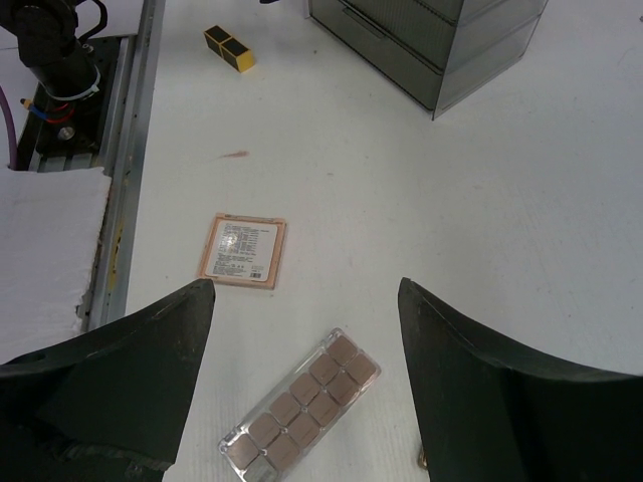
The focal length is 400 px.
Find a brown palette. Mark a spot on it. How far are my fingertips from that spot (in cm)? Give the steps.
Where the fingertips would meet: pixel (305, 290), depth ≈ 14.9 cm
Brown palette: pixel (304, 406), depth ≈ 30.2 cm
Ahead = object depth − fingertip depth = 30.2 − 14.9 = 15.3 cm
Right of the fingertips ≈ -0.7 cm
Down from the fingertips ≈ 10.6 cm
Straight-line distance = √(ahead² + right² + down²) = √(15.3² + (-0.7)² + 10.6²) = 18.6 cm
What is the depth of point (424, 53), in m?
0.397
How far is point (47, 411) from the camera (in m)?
0.060
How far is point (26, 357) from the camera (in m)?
0.078
